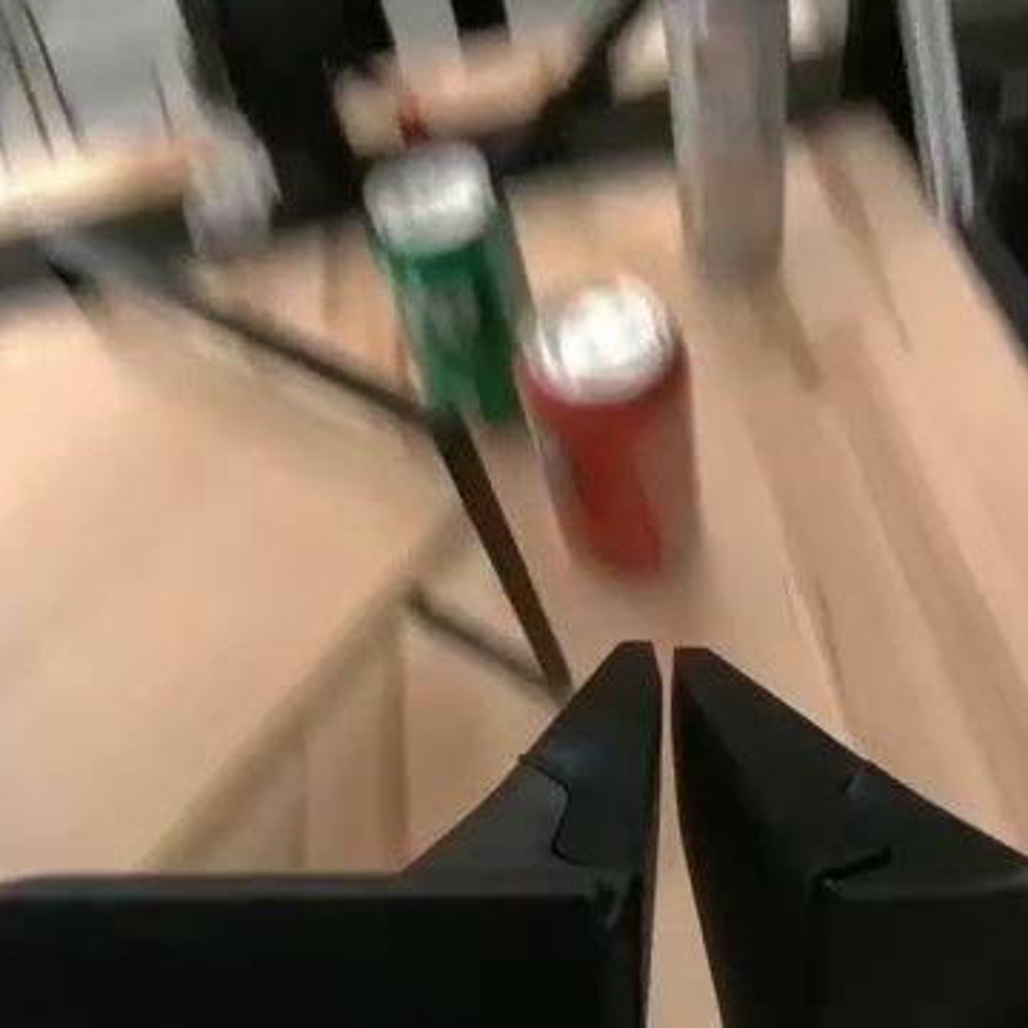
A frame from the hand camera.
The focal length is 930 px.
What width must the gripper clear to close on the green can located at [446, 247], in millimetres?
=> 60 mm.
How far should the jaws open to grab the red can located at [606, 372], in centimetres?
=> 5.8 cm.
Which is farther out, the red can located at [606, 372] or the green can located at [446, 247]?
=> The green can.
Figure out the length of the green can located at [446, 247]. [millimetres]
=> 129 mm.
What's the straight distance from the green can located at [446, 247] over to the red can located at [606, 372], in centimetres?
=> 10.9 cm.
